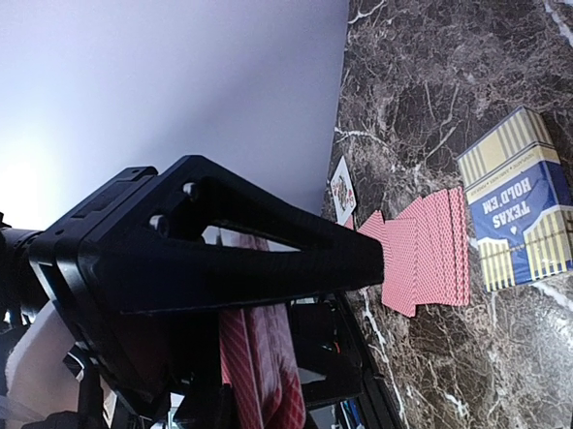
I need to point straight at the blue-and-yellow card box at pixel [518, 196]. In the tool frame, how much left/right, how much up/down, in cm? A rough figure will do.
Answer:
Go 14cm right and 5cm up.
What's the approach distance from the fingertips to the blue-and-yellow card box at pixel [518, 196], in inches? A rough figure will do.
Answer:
Roughly 3in.
